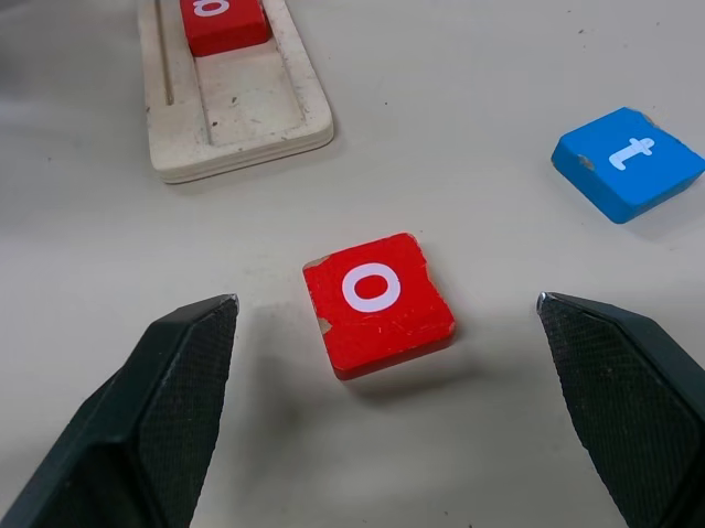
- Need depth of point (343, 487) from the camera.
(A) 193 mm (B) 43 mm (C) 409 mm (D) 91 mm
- D
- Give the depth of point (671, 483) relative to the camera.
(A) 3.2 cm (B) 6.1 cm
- B
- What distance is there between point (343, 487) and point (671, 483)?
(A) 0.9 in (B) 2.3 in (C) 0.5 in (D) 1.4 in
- B
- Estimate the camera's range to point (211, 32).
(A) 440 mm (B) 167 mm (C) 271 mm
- B
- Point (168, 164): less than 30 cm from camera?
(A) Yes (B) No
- A
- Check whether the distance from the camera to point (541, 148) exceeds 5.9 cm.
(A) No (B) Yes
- B
